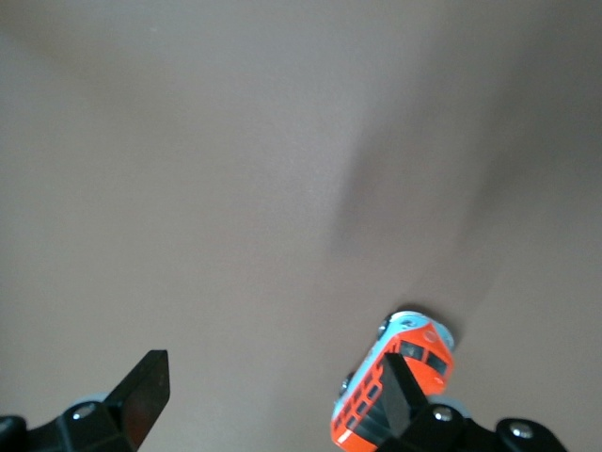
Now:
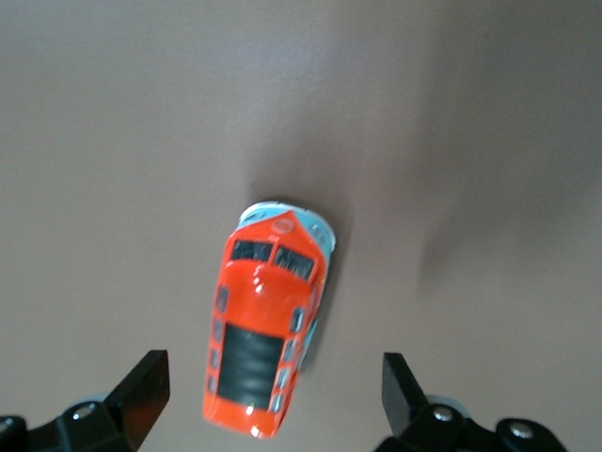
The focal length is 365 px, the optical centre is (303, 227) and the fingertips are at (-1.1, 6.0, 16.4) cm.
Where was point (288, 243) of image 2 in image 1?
[433, 350]
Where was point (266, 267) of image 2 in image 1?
[421, 365]
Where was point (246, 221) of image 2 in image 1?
[404, 325]
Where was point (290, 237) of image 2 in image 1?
[434, 346]
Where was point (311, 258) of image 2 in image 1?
[446, 362]
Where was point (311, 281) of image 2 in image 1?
[446, 377]
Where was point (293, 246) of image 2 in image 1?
[437, 352]
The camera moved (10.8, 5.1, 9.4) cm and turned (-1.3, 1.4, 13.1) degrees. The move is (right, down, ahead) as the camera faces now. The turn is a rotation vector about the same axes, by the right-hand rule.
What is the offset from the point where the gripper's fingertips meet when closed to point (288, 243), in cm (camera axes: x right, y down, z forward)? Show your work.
Match in image 1: (433, 350)
Lens distortion: small
With the camera's turn undone = (433, 350) rotated by (1.3, -1.4, -13.1) degrees = (445, 309)
Disparity in x = 445 − 288 = 157 px
Pixels from centre = 445 − 303 = 142 px
Depth = (focal length × move right − pixels from centre × move ahead) / disparity = (365 × 10.8 − 142 × 9.4) / 157 = (3942 − 1334.8) / 157 = 2607.2 / 157 = 16.6 cm
Right of the camera = (x − centre x) × depth / focal length = (288 − 303) × 16.6 / 365 = -0.7 cm
Down from the camera = (y − centre y) × depth / focal length = (243 − 227) × 16.6 / 365 = 0.7 cm
From the fingertips = (right, down, depth) − fingertips = (-0.7, 0.7, 16.6) − (-1.1, 6.0, 16.4) = (0.4, -5.3, 0.2) cm
Between the fingers? no
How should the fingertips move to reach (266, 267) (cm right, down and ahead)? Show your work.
Match in image 1: (421, 365)
Lens distortion: small
With the camera's turn undone = (421, 365) rotated by (1.3, -1.4, -13.1) degrees = (437, 326)
Disparity in x = 437 − 266 = 171 px
Pixels from centre = 437 − 303 = 134 px
Depth = (focal length × move right − pixels from centre × move ahead) / disparity = (365 × 10.8 − 134 × 9.4) / 171 = (3942 − 1259.6) / 171 = 2682.4 / 171 = 15.7 cm
Right of the camera = (x − centre x) × depth / focal length = (266 − 303) × 15.7 / 365 = -1.6 cm
Down from the camera = (y − centre y) × depth / focal length = (267 − 227) × 15.7 / 365 = 1.7 cm
From the fingertips = (right, down, depth) − fingertips = (-1.6, 1.7, 15.7) − (-1.1, 6.0, 16.4) = (-0.5, -4.3, -0.7) cm
Between the fingers? no
